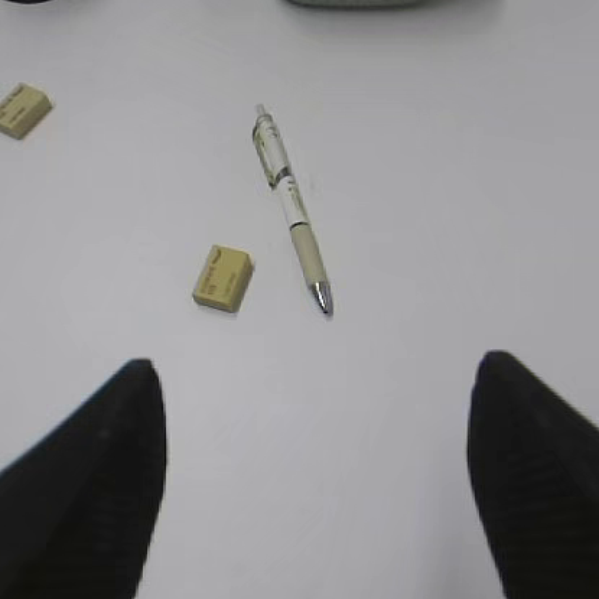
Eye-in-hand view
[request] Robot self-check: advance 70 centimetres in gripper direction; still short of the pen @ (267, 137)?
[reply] no
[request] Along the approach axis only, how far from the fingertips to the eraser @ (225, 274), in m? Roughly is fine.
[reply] 0.24 metres
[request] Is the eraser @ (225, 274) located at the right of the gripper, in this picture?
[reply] no
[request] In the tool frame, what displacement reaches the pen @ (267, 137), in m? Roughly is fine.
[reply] 0.02 metres left / 0.03 metres down / 0.31 metres forward
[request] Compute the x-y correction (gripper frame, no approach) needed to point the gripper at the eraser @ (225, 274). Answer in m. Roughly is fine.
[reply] 0.04 metres left / 0.09 metres down
